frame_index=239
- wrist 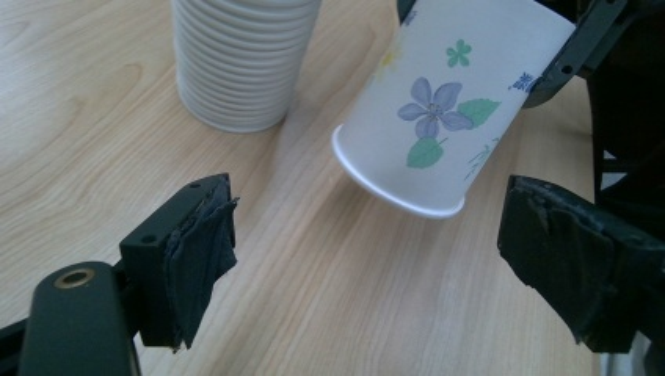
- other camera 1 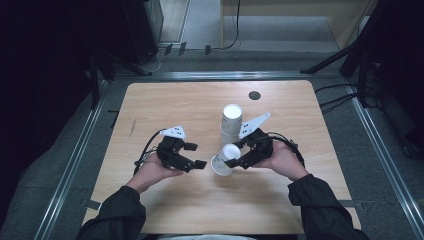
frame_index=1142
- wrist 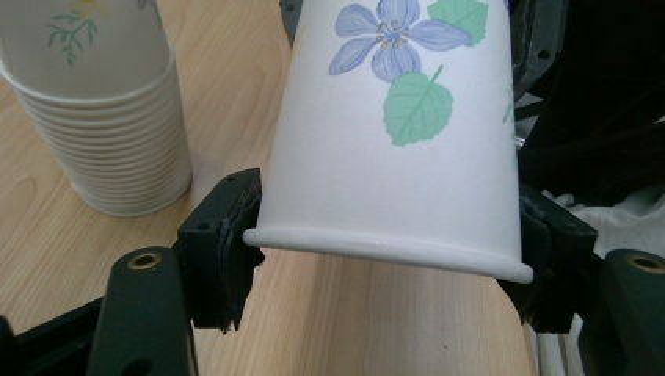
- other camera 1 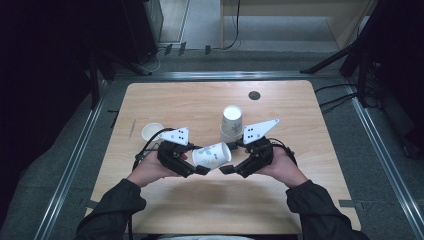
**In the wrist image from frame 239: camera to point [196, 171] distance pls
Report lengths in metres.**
0.190

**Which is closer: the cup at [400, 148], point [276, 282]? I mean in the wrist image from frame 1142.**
cup at [400, 148]

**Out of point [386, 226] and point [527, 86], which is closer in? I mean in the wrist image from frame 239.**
point [527, 86]

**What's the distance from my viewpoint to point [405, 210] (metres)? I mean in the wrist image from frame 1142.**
0.062

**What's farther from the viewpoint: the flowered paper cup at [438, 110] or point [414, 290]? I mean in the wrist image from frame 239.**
point [414, 290]

